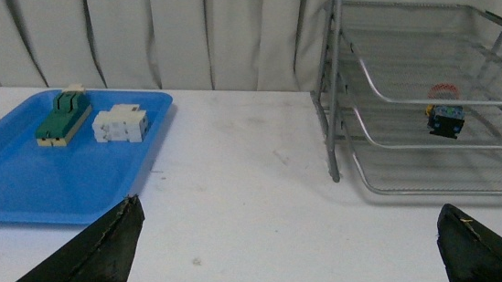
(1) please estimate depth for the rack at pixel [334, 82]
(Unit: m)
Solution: ~0.498m
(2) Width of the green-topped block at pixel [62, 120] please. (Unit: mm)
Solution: ~51mm
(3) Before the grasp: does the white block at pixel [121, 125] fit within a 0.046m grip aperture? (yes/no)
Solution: no
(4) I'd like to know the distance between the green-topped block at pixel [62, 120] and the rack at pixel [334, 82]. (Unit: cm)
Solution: ~42.0cm
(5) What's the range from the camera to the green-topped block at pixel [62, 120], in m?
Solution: ~0.572m
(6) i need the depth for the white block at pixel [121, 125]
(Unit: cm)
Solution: ~55.6cm
